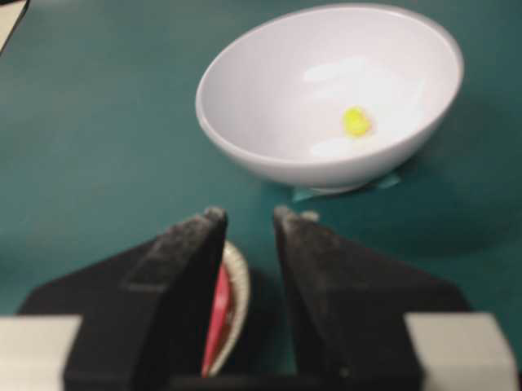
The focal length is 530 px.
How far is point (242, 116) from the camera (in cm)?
35.2
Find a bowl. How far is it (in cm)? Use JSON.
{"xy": [276, 94], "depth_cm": 37.2}
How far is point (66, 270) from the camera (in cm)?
34.0
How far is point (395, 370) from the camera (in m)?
0.072
